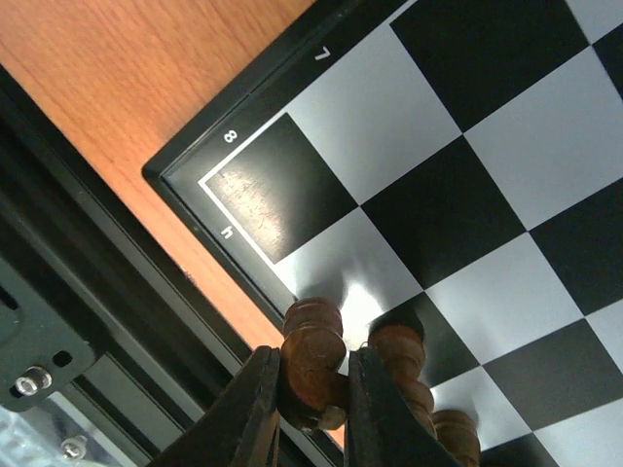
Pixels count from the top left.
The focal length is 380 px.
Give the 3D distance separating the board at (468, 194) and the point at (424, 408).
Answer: 57 mm
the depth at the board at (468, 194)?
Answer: 99 mm
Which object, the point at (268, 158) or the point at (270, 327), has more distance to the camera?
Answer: the point at (270, 327)
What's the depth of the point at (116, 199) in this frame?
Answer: 165 mm
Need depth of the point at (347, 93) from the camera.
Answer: 95 mm
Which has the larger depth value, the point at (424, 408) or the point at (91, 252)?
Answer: the point at (91, 252)
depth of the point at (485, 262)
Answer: 105 mm
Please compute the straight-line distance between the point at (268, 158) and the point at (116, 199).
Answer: 96 mm
